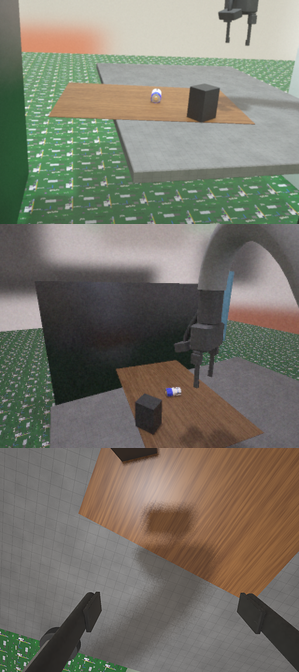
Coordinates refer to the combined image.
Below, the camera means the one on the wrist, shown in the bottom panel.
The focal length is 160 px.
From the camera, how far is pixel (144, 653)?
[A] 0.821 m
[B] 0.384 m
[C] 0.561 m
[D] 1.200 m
[B] 0.384 m
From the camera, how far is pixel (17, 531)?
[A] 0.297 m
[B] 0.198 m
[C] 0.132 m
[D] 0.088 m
[A] 0.297 m
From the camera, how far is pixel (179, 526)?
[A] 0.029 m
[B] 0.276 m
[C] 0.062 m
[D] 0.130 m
[B] 0.276 m
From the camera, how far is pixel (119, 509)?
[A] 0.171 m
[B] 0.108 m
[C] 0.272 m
[C] 0.272 m
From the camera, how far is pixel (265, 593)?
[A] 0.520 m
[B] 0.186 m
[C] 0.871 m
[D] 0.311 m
[D] 0.311 m
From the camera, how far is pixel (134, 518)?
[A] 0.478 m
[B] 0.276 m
[B] 0.276 m
